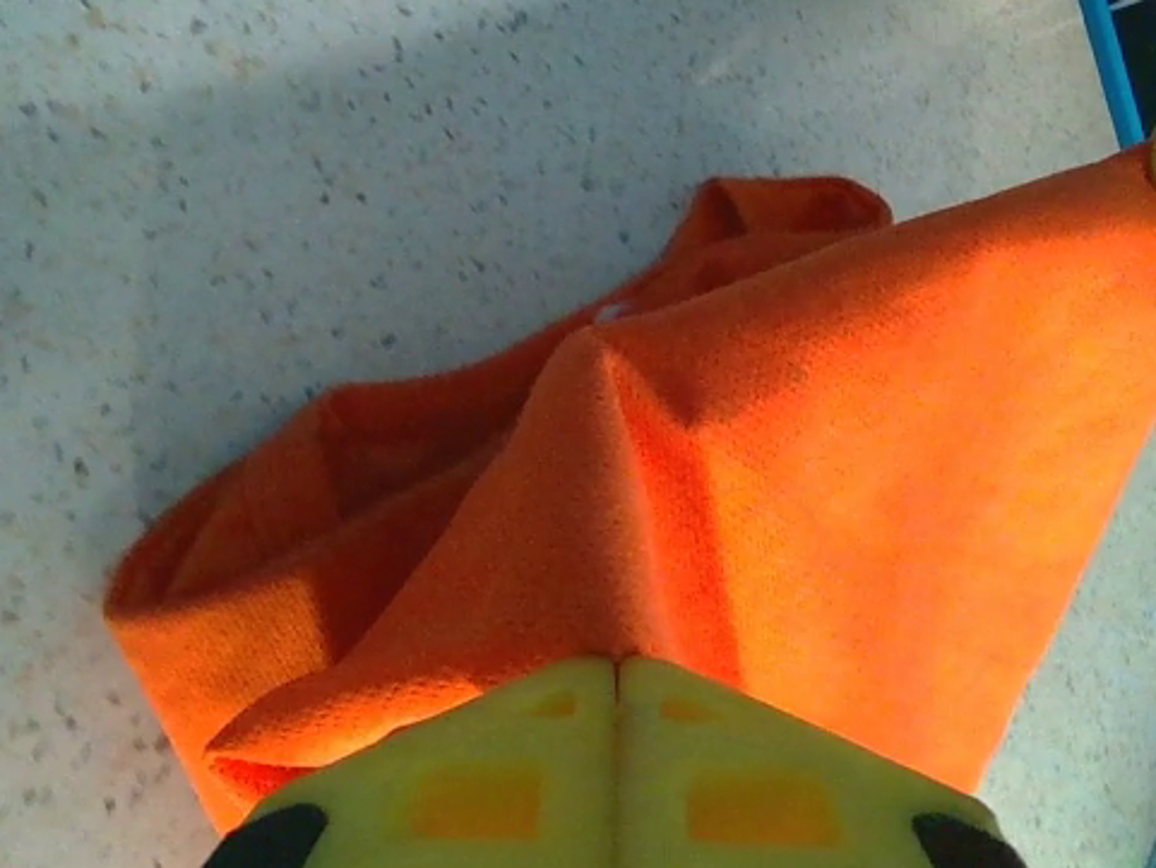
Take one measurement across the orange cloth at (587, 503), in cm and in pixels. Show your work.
Real size ≈ 19.3 cm
Endpoints: (147, 534), (1130, 465)
Size in the image = √((1130 − 147)² + (534 − 465)²) = 985 px
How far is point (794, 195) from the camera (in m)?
0.278
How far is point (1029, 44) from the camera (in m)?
0.446
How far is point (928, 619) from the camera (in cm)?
17.2
